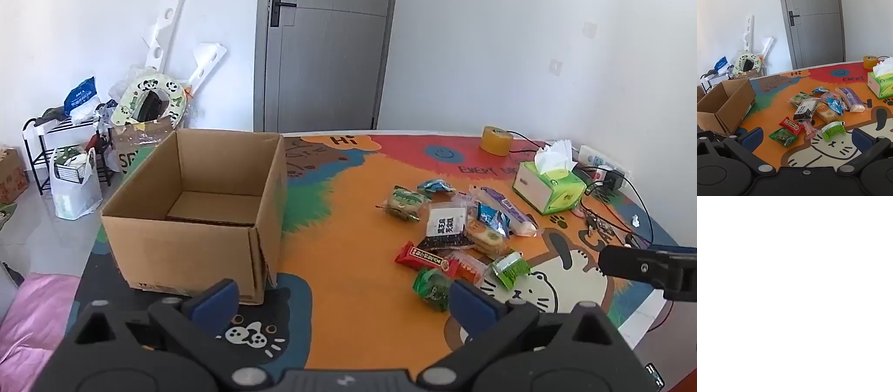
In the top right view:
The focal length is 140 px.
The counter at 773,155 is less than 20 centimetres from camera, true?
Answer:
no
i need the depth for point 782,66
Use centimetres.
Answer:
Around 213.1 centimetres.
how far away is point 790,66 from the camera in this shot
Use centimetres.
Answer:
Looks like 213.5 centimetres.
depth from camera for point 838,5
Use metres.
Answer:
I'd estimate 1.636 metres.
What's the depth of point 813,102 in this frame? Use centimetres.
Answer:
Roughly 38.5 centimetres from the viewpoint.
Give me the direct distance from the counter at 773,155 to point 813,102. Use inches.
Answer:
7.0 inches or so.
